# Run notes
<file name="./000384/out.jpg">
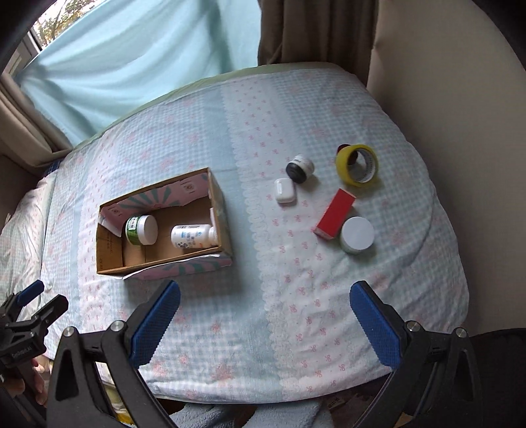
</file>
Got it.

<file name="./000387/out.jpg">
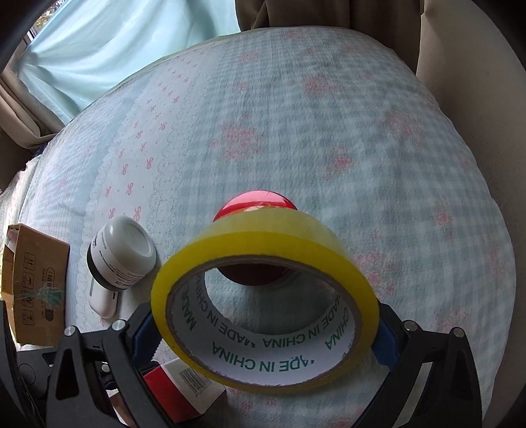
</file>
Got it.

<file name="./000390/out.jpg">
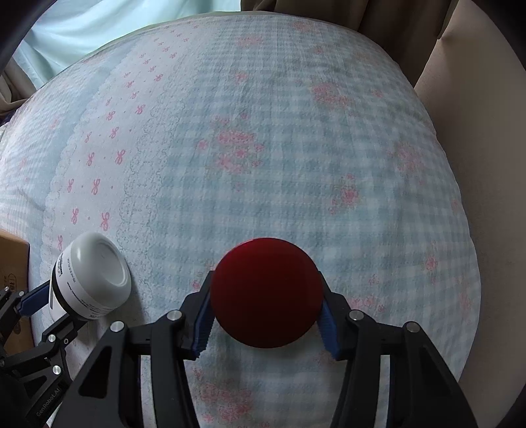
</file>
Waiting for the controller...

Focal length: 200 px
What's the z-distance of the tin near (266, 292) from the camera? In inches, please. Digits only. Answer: 3.4
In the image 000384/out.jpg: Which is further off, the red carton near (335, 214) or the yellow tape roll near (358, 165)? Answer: yellow tape roll
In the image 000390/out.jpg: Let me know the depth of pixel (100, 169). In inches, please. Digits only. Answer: 5.7
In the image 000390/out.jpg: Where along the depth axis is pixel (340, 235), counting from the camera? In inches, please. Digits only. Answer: 5.3
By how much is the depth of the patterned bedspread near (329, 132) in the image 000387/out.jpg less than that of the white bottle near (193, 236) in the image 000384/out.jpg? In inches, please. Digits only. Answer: 8.9
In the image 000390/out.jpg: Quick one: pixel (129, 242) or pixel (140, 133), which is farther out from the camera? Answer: pixel (140, 133)
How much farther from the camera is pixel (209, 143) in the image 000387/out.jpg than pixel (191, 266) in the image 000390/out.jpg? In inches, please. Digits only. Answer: 2.3
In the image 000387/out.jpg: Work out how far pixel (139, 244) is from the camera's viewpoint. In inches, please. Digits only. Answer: 5.5
